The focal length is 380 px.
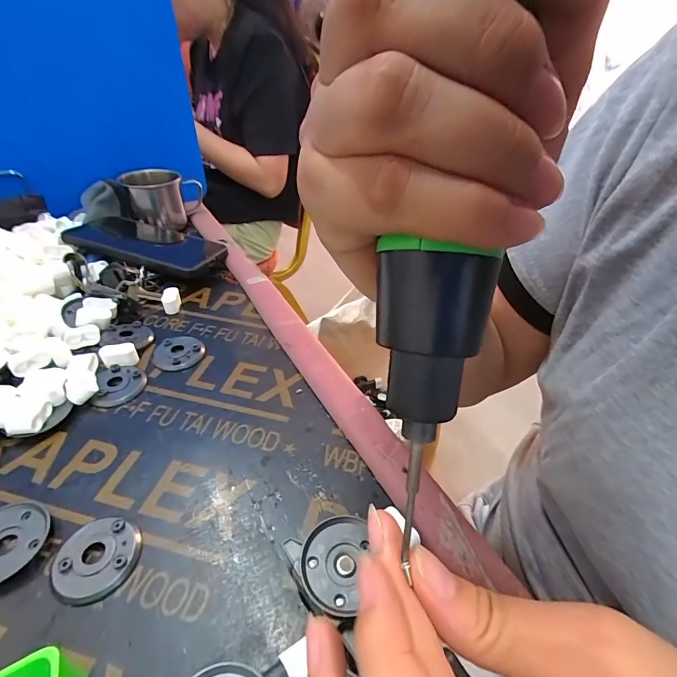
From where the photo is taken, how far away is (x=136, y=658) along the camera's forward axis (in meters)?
0.171

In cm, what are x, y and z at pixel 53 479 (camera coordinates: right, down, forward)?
(-17.7, 8.7, 23.4)

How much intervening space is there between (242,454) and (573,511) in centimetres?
19.8

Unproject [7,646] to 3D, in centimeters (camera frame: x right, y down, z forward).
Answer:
(-15.1, 14.0, 17.2)

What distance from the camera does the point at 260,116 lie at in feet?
2.931

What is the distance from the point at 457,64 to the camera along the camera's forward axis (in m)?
0.075

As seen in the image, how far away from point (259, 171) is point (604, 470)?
0.883 metres

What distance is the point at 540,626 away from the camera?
4.25 inches

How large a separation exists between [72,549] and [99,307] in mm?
206

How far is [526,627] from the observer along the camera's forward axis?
0.108 m

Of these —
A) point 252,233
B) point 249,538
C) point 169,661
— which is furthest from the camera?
point 252,233

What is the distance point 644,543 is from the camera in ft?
0.569

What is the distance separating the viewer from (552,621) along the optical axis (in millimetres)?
109

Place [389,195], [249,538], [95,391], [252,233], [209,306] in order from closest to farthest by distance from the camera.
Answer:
[389,195]
[249,538]
[95,391]
[209,306]
[252,233]

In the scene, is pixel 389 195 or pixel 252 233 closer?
pixel 389 195

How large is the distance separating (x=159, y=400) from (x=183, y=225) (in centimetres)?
33.3

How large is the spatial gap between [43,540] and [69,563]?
0.025 meters

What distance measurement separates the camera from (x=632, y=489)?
17.2cm

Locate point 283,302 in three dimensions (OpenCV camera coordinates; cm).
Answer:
(-5.4, -3.6, 37.3)

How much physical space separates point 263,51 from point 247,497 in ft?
3.073

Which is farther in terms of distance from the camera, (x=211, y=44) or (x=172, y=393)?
(x=211, y=44)

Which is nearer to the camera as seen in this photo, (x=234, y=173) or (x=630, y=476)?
(x=630, y=476)

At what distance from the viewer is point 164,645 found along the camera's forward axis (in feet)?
0.571
